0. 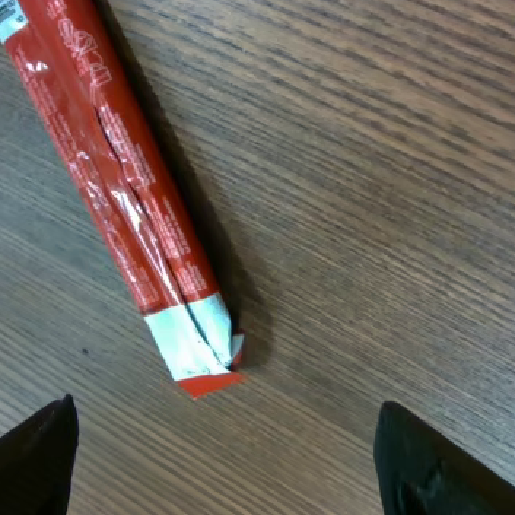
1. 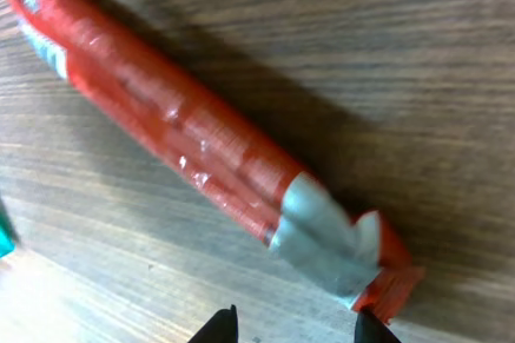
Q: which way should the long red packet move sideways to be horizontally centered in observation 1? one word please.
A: left
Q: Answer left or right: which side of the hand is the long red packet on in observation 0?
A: left
